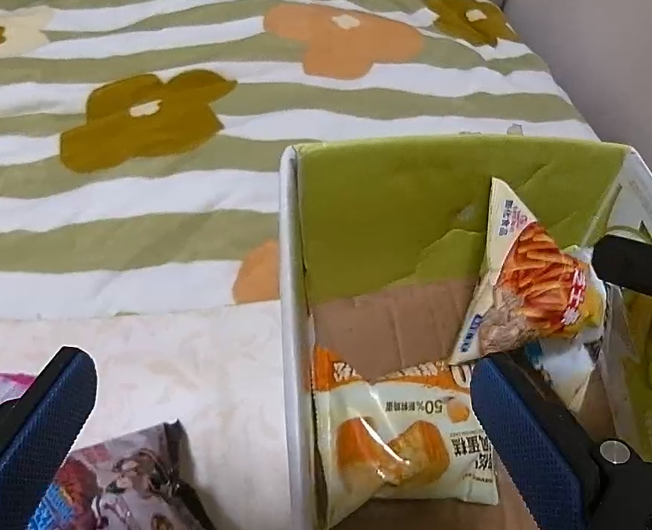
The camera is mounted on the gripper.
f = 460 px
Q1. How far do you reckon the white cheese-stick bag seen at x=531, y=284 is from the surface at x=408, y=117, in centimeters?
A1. Around 53.6cm, point to point.

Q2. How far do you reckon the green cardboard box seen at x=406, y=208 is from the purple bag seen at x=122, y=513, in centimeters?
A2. Around 23.2cm, point to point.

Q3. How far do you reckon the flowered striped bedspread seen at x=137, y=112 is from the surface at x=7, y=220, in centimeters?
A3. Around 25.9cm, point to point.

